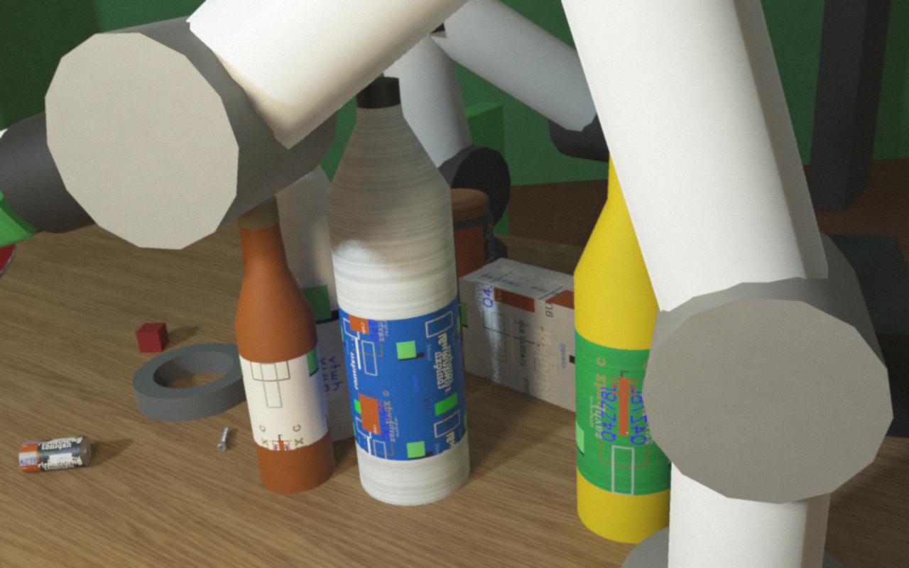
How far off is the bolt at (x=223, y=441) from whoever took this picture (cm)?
74.5 cm
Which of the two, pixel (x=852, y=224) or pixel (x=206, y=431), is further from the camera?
pixel (x=852, y=224)
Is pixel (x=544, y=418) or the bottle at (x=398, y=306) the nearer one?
the bottle at (x=398, y=306)
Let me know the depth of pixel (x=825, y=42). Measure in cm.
288.2 cm
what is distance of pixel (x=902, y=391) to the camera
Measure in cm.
68.2 cm
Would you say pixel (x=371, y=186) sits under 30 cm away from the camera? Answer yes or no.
no
